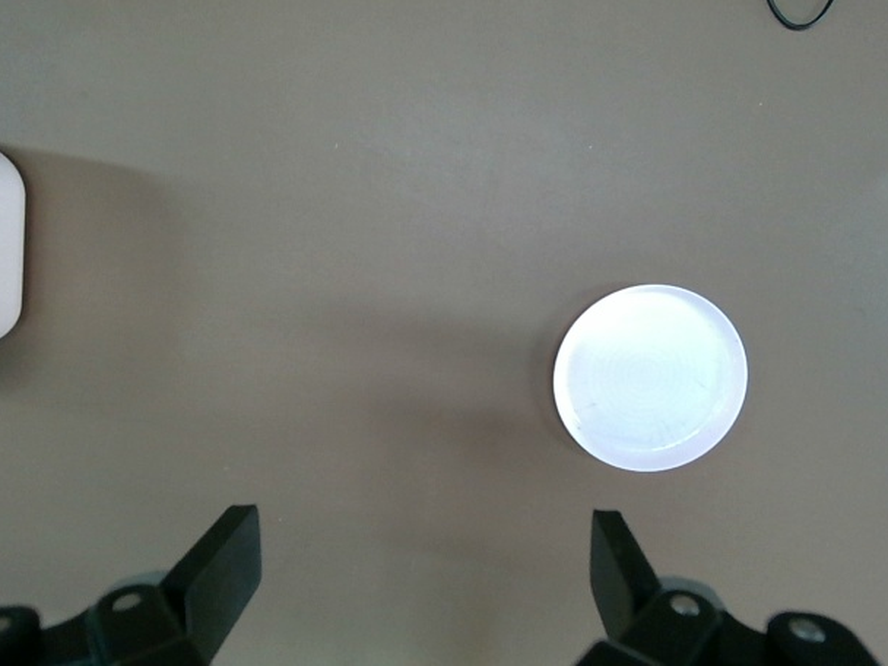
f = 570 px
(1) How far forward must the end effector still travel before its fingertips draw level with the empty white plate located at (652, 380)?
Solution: 390mm.
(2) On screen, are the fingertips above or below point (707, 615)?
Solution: Above.
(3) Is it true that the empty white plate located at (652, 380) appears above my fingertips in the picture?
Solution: Yes.
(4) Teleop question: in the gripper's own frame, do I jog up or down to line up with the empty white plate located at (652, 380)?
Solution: Down.
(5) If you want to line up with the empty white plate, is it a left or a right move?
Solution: Right.
